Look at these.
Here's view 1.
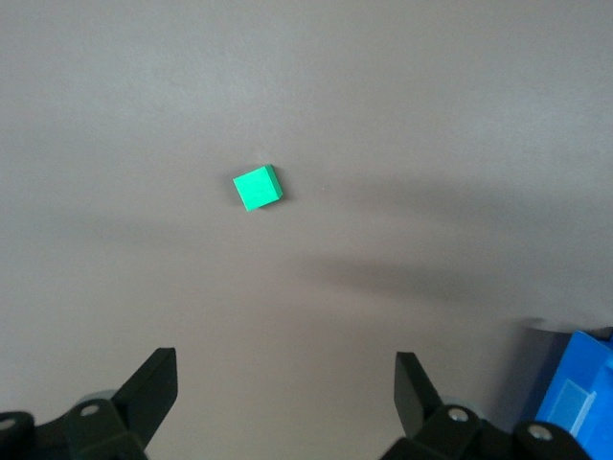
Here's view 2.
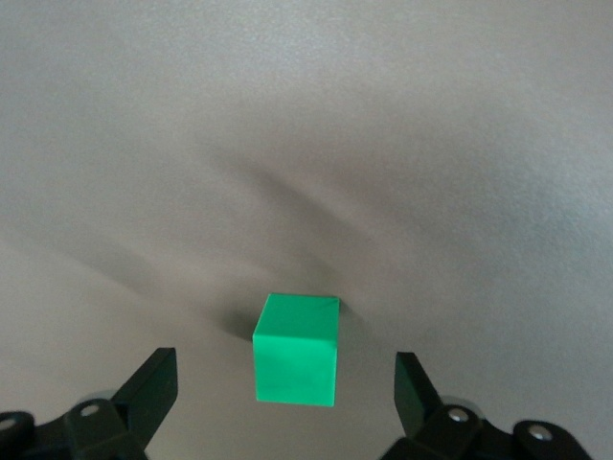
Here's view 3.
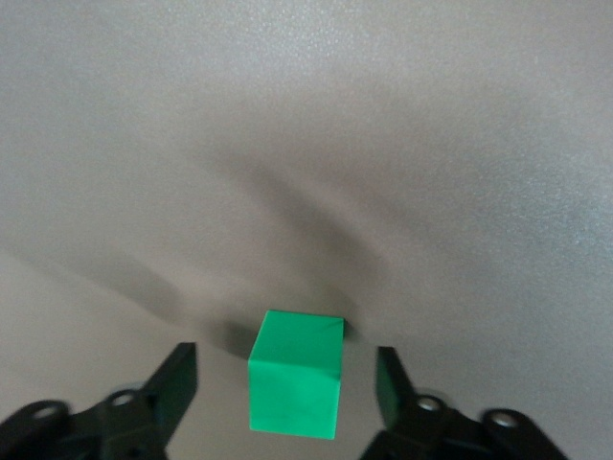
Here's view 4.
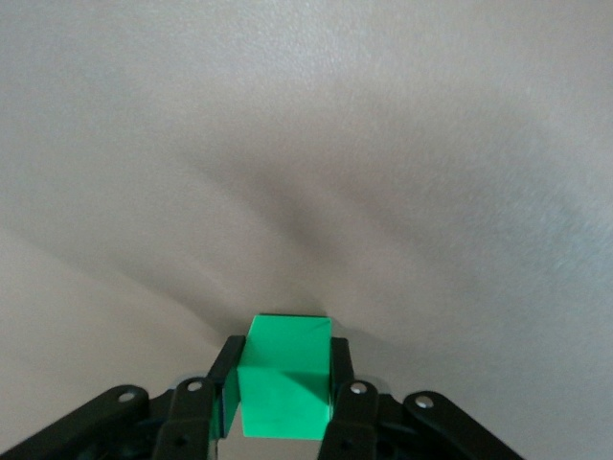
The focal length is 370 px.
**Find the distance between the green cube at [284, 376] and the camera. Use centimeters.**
12.8 centimetres

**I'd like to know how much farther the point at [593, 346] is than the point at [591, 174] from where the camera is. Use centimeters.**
2.1 centimetres

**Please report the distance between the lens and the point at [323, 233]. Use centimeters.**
14.1 centimetres

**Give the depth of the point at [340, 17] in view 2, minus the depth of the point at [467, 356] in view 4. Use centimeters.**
-2.4 centimetres

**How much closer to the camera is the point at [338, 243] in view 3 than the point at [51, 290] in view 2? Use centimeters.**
4.5 centimetres

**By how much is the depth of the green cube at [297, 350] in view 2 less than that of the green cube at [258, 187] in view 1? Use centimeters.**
21.9 centimetres

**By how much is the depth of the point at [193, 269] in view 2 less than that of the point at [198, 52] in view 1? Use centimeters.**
19.0 centimetres

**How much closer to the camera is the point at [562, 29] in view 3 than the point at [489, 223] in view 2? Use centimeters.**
4.0 centimetres

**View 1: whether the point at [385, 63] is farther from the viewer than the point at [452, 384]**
Nope

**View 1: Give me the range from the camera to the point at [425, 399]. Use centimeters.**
11.6 centimetres

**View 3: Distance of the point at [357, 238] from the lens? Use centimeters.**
13.8 centimetres

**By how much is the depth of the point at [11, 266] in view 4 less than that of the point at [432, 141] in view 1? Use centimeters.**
19.7 centimetres

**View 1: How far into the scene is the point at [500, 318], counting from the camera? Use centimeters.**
40.4 centimetres

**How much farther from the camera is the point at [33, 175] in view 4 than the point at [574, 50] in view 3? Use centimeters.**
4.3 centimetres

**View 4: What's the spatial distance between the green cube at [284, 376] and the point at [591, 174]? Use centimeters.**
12.3 centimetres

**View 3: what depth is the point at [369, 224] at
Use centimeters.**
13.5 centimetres

